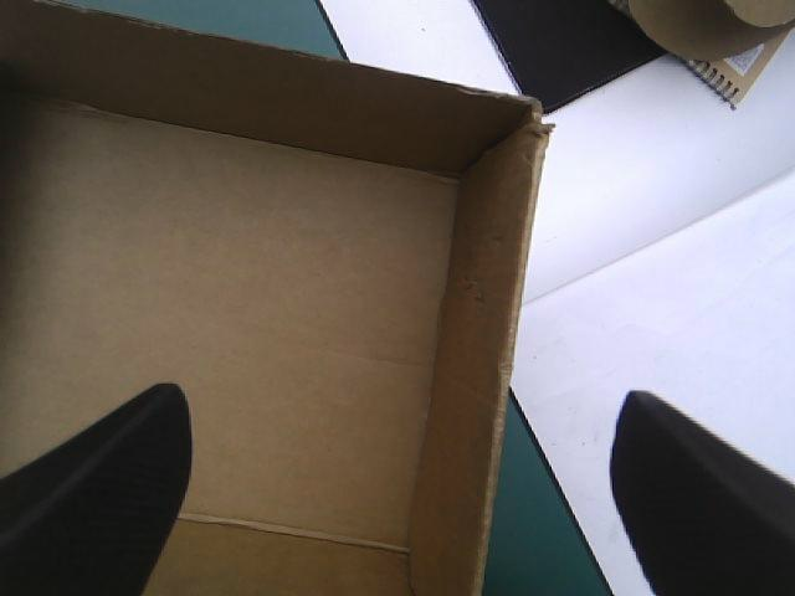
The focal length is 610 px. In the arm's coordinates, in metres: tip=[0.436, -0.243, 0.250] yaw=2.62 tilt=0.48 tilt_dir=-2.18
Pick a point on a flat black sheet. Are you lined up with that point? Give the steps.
Flat black sheet: at (560, 37)
Where the gripper would land: (380, 375)
Error right in the picture ≈ 0.131 m
Error up in the picture ≈ 0.241 m
Picture right, in the arm's axes = (cos(yaw), sin(yaw)) = (cos(2.62), sin(2.62)) = (-0.867, 0.498)
Picture up, in the arm's axes = (-sin(yaw), cos(yaw)) = (-0.498, -0.867)
Move = error right * picture right + error up * picture up = 0.131 * (-0.867, 0.498) + 0.241 * (-0.498, -0.867) = (-0.234, -0.144) m
Target = tip + move = (0.436, -0.243) + (-0.234, -0.144) = (0.202, -0.387) m
Distance to move = sqrt((-0.234)^2 + (-0.144)^2) = 0.275 m
Lined up (within 0.02 m)? 0.275 >= 0.02, so no
